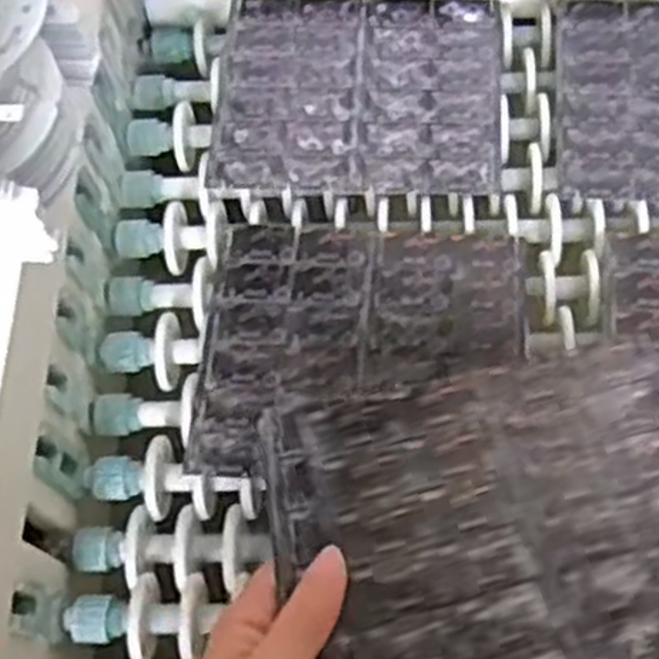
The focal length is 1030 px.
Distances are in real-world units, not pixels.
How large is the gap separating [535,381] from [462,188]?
0.493 ft

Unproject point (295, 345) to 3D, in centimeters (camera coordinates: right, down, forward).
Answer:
(-1.7, 0.8, 55.0)

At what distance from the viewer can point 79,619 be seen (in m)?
0.525

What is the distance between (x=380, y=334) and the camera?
1.799 feet

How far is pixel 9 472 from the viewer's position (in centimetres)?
46.9

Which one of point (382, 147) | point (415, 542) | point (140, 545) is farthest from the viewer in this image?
point (382, 147)

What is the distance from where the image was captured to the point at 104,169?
0.596m

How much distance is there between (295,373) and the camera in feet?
1.781

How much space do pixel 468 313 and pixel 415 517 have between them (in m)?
0.137

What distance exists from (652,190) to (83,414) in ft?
1.103

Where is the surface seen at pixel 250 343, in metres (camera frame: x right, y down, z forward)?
(-0.042, 0.007, 0.553)

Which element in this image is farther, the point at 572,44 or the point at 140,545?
the point at 572,44

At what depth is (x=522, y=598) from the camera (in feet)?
1.428

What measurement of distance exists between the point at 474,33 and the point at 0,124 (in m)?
0.328

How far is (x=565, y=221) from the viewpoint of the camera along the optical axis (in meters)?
0.593

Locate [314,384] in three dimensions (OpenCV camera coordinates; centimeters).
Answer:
(-0.7, 2.8, 54.0)

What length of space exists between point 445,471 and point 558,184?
0.207m

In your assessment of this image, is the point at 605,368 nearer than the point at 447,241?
Yes

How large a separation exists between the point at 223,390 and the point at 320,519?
0.392ft

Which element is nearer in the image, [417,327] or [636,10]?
[417,327]

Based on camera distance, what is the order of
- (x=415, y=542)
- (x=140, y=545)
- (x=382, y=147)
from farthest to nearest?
1. (x=382, y=147)
2. (x=140, y=545)
3. (x=415, y=542)

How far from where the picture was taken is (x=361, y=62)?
2.027ft

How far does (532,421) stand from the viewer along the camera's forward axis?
0.464 meters
